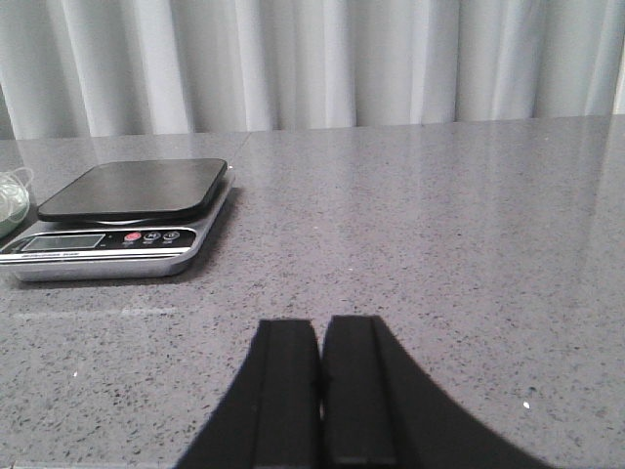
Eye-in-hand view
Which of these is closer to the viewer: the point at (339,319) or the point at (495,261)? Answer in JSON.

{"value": "point at (339,319)"}

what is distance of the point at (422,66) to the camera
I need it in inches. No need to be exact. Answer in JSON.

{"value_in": 29}

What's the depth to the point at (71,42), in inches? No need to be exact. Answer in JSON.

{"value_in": 29}

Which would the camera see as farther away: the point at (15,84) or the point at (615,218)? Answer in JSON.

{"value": "point at (15,84)"}

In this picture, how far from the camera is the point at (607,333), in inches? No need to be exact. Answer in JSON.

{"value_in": 11}

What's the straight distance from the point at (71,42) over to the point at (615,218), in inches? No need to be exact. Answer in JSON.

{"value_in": 30}

